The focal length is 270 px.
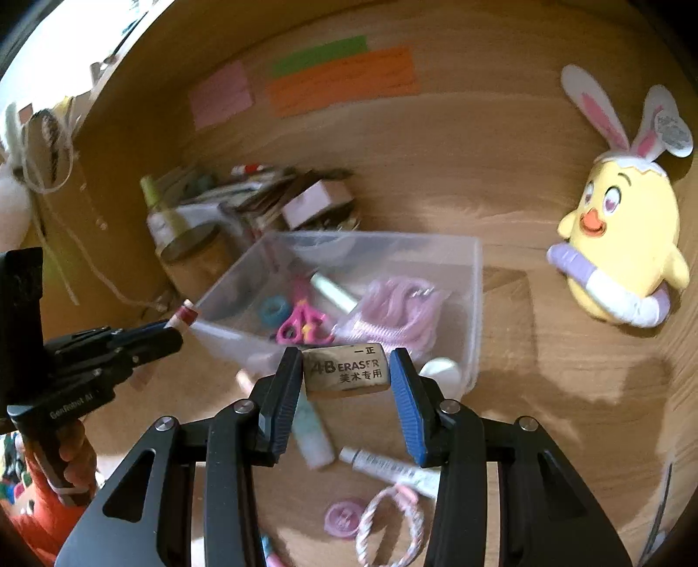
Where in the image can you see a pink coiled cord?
(402, 305)

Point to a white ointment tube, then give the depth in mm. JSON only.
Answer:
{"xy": [388, 469], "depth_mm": 156}

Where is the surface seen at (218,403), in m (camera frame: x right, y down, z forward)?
(-0.130, 0.117, 0.242)

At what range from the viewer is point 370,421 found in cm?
20.1

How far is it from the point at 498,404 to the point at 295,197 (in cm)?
32.1

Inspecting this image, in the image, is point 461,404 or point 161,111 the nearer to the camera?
point 461,404

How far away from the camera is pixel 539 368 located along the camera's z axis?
0.624 feet

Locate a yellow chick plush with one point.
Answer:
(624, 248)

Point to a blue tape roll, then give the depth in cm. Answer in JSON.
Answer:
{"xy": [274, 309], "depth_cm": 31.4}

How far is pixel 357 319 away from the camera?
0.693 feet

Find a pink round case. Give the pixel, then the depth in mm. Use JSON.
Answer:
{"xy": [343, 519], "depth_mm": 131}

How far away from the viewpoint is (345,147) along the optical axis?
327 mm

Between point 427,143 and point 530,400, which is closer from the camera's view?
point 530,400

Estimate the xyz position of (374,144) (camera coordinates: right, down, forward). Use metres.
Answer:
(0.040, -0.188, 0.311)

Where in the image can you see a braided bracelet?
(388, 524)

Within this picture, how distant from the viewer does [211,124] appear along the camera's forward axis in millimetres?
362

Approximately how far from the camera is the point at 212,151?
399 mm

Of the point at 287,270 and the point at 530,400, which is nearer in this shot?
the point at 530,400

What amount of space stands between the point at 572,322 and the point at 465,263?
14.3 cm

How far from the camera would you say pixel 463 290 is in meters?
0.272

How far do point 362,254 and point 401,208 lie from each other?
0.112 m

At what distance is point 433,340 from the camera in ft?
0.665

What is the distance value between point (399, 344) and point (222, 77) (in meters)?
0.456
